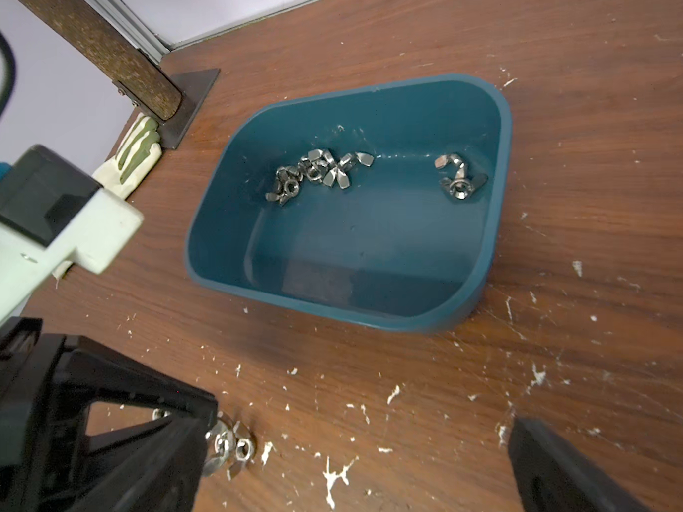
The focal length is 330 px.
Question: what is distance of the surface at (178, 291) to the camera
In metres, please.
Answer: about 0.38 m

Question: How far apart are the wing nut at (233, 445) and the surface at (17, 473) in real space, point to point? In metres, please.
Answer: about 0.15 m

Question: Is the distance from the camera to the wing nut at (233, 445) greater than the distance to the surface at (481, 104)? Return a boolean.
Answer: true

Question: Which is at a greater distance from the camera, the dark teal storage box at (485, 253) or the surface at (257, 23)?
Answer: the surface at (257, 23)

Question: Distance of the surface at (176, 441) from the lens? In metres, please.
Answer: about 0.08 m

Question: ok so the surface at (17, 473) and the surface at (294, 129), which one is further away from the camera in this shot
Answer: the surface at (294, 129)

